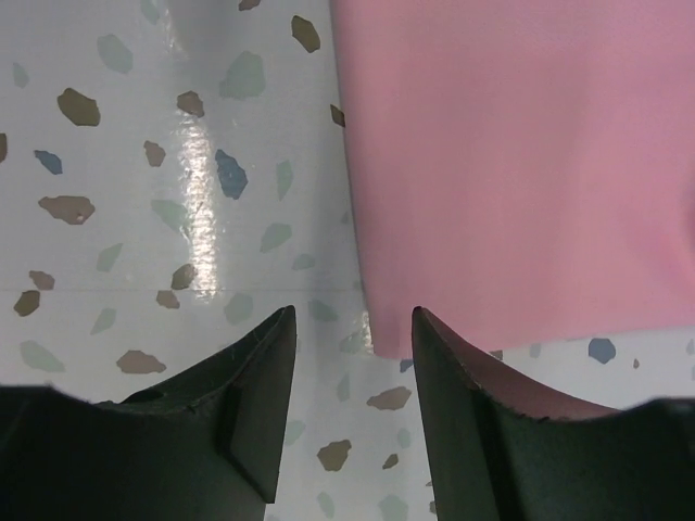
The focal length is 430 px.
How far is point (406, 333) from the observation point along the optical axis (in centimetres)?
19.5

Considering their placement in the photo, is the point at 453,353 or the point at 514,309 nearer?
the point at 453,353

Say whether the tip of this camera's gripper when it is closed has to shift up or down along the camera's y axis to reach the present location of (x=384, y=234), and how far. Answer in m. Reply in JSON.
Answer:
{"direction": "up", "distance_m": 0.032}

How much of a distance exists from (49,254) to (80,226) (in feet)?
0.061

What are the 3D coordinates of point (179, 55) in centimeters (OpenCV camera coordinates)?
(-6.6, -7.9, 15.9)

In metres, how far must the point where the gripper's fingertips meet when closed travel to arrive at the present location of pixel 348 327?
0.043

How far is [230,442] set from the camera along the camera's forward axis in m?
0.073

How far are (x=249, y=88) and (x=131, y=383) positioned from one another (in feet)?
0.454

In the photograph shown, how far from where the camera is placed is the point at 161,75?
160 millimetres

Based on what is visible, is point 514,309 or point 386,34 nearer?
point 386,34

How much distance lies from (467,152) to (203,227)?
113 millimetres

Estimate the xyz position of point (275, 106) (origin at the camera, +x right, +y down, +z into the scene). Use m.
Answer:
(-0.031, -0.062, 0.166)

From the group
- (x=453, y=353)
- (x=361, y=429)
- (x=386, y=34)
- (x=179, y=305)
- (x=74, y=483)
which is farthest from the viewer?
(x=361, y=429)

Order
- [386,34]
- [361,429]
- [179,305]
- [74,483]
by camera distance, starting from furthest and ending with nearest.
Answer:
[361,429], [179,305], [386,34], [74,483]

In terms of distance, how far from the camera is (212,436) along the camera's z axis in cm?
6.5

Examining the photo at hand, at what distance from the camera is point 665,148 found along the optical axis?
0.594 ft

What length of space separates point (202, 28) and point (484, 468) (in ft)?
0.555

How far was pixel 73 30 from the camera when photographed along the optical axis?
15.4 cm

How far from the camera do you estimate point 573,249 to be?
0.190 metres

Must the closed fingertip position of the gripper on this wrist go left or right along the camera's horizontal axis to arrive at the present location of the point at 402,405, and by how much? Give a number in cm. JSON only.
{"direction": "right", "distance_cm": 2.3}

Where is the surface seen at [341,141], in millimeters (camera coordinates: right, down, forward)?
(-6, -50, 171)

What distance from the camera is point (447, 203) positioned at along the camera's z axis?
0.181 metres

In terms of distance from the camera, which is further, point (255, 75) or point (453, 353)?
point (255, 75)

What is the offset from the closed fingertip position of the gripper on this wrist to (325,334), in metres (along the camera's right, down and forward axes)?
(-0.012, 0.012, 0.043)

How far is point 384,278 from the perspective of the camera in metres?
0.187

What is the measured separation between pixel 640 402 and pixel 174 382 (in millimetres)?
77
